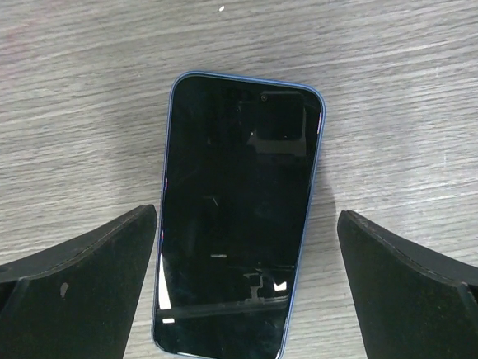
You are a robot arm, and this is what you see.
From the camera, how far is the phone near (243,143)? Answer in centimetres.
15.0 cm from the camera.
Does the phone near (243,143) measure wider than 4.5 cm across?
Yep
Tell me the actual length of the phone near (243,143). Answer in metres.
Approximately 0.144 m.
